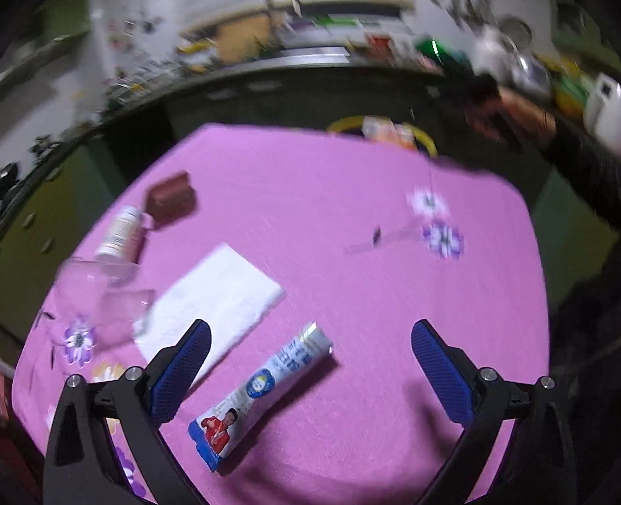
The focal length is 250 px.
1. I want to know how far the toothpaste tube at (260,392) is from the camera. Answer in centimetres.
12.0 centimetres
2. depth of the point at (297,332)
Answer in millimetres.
177 millimetres
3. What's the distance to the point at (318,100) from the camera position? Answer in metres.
0.739 metres
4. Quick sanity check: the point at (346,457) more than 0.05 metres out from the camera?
Yep
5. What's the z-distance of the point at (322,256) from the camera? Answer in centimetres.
22.1 centimetres
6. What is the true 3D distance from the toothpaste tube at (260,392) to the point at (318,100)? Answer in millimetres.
870 millimetres
